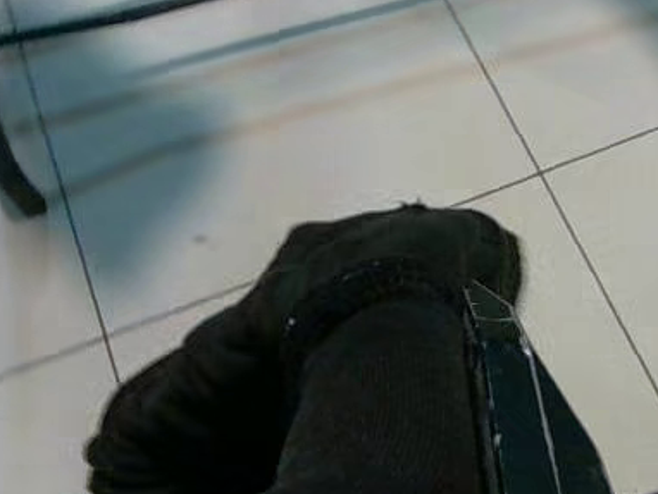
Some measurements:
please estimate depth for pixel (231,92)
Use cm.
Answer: Pixel (231,92) sits about 86.1 cm away.
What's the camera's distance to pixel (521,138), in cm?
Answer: Looks like 85.7 cm.
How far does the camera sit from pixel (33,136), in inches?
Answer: Its depth is about 33.0 in.
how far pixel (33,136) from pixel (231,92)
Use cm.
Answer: Somewhere around 23.4 cm.
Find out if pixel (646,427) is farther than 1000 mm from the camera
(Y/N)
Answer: N.
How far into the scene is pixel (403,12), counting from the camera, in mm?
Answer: Approximately 901 mm.
